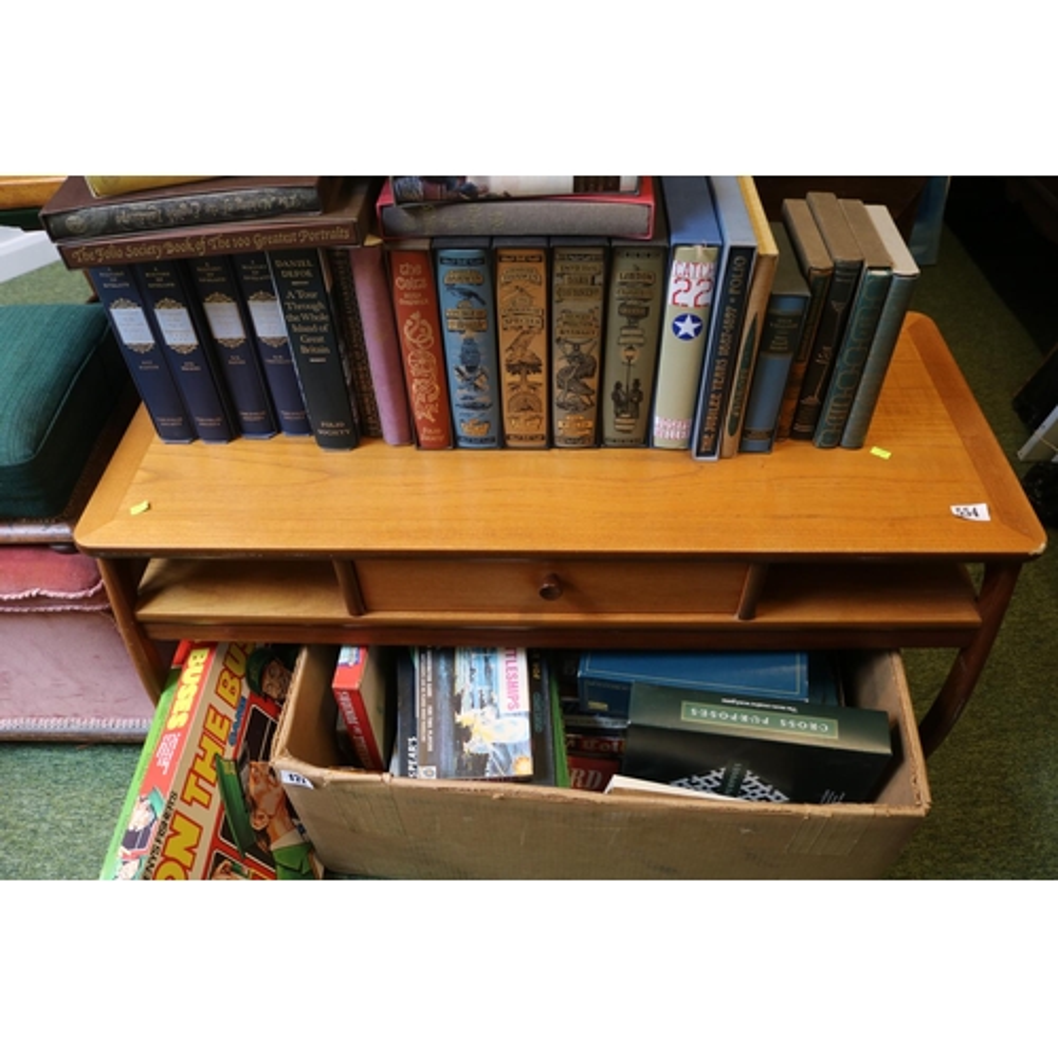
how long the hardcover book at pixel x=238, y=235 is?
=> It measures roughly 28.5cm.
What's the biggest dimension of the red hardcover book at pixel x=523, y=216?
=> Maybe 25.0cm.
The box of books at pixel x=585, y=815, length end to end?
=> It's 67.2cm long.
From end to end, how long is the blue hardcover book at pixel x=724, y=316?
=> I'd put the blue hardcover book at pixel x=724, y=316 at 26.8cm.
